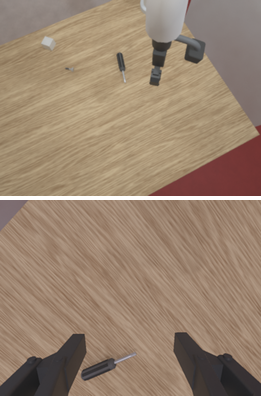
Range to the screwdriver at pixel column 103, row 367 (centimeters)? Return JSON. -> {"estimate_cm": 26.2}
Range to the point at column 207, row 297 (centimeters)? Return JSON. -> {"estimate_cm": 25.5}
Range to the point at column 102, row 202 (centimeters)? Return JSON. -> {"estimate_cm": 22.5}
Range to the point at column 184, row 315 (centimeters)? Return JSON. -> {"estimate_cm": 26.2}
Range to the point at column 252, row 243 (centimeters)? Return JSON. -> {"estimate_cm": 23.7}
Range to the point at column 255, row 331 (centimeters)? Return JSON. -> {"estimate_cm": 26.9}
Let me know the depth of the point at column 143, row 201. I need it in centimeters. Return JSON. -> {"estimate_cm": 22.4}
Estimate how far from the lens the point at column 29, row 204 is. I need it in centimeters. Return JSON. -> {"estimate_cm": 22.5}
